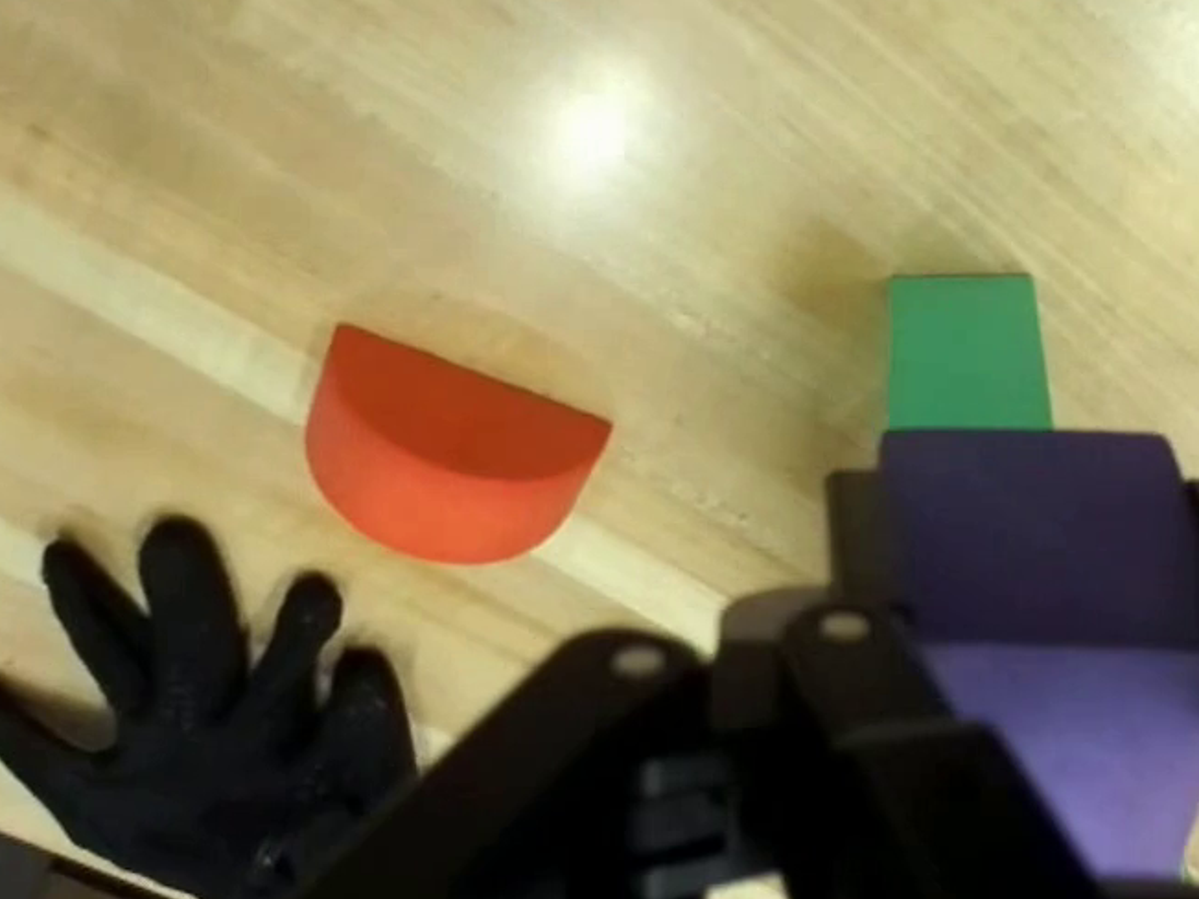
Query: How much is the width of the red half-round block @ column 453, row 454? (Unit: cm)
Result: Around 7.4 centimeters
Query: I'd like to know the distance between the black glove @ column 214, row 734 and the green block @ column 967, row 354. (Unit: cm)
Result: Around 30.0 centimeters
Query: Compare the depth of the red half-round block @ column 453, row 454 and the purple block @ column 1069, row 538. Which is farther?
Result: The red half-round block
